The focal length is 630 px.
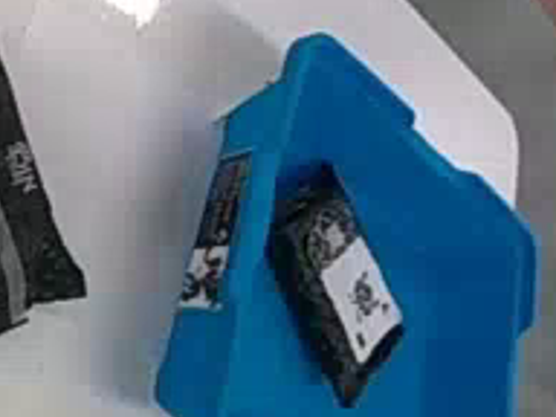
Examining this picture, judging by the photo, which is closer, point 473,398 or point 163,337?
point 163,337

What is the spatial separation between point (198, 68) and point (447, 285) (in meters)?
0.306

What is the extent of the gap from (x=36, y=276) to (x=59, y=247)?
0.017 metres

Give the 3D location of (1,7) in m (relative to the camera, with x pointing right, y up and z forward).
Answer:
(-0.132, 0.097, 0.278)

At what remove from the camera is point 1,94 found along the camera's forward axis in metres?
0.250

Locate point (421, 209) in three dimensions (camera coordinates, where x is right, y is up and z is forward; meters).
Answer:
(0.105, 0.000, 0.510)

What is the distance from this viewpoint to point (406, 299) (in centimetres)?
55.4

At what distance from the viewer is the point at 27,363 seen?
28.4cm

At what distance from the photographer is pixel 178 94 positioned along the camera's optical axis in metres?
0.366

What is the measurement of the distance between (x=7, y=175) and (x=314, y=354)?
25.4cm

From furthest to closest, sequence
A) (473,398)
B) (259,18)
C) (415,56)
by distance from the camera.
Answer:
(415,56) → (473,398) → (259,18)

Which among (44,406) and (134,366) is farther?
(134,366)

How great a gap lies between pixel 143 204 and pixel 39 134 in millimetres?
74

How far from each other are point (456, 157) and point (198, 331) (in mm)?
400

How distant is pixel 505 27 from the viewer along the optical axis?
9.476 feet

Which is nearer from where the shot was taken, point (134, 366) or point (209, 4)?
point (134, 366)

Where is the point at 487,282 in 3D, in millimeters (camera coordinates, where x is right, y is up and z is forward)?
(165, -59, 557)

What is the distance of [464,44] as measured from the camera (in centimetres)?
258.6

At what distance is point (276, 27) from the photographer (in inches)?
17.40

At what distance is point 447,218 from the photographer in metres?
0.520

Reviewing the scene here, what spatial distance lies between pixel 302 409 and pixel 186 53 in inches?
9.64

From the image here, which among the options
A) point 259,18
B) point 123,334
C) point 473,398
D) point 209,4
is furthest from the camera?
point 473,398

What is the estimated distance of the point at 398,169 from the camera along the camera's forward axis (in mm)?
459
